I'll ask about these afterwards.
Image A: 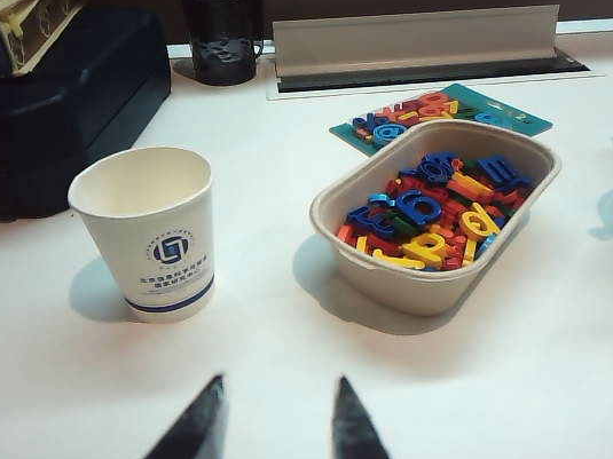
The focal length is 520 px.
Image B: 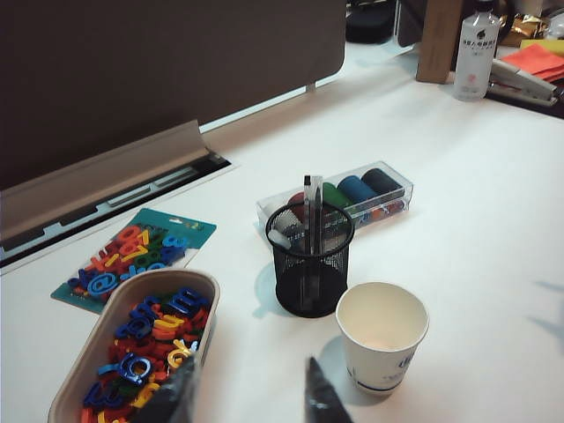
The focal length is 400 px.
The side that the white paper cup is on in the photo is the right.
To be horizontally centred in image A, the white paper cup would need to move right.
